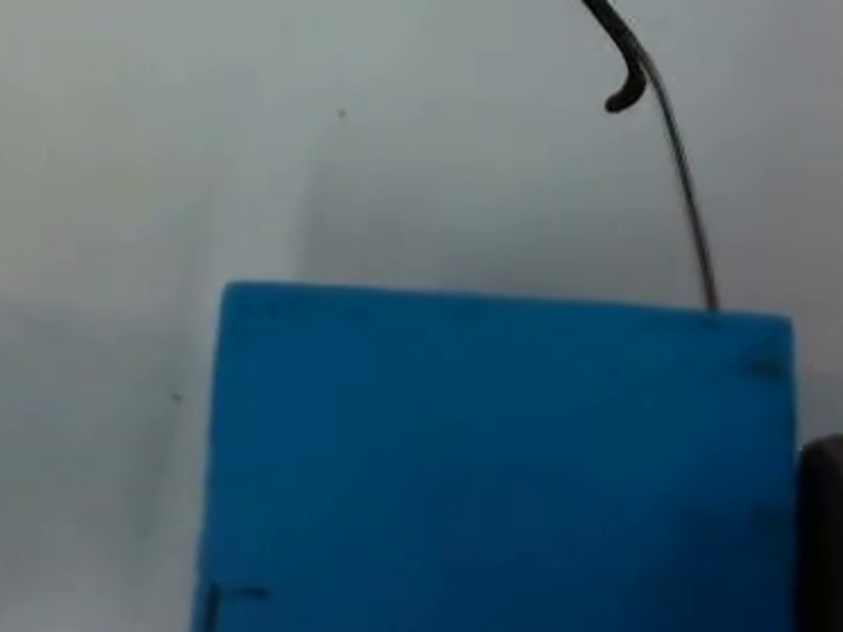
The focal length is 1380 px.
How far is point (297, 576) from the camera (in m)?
0.11
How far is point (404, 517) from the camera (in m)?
0.11
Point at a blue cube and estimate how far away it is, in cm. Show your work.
Location: (492, 476)
Edges: (209, 475), (793, 482)
Size in the image = sqrt((793 - 209)^2 + (482 - 475)^2) = 584 px
Real size: about 4.5 cm
Depth = focal length * real size / size in the image = 1380 * 4.5 / 584 = 10.6 cm
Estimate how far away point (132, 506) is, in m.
0.17
